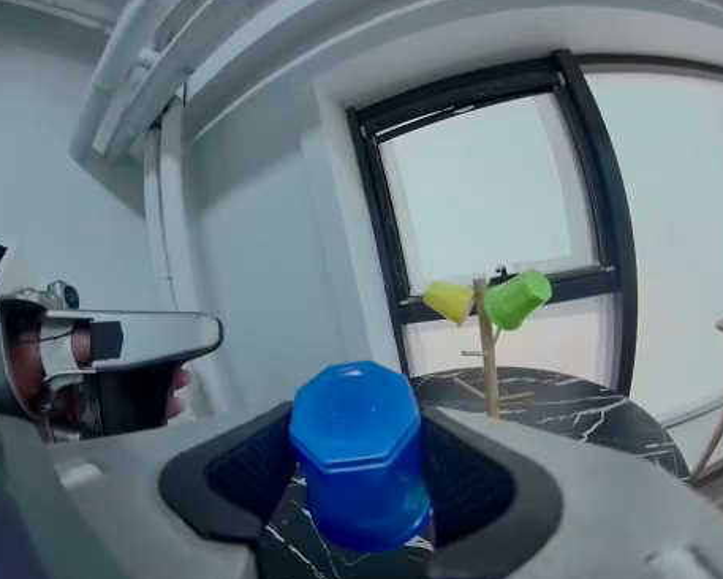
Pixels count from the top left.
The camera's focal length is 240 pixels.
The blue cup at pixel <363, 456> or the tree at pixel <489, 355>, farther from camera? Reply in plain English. The tree, it's more distant.
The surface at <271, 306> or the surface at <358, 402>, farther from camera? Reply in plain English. The surface at <271, 306>, it's more distant.
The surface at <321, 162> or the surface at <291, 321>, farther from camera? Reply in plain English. The surface at <291, 321>, it's more distant.
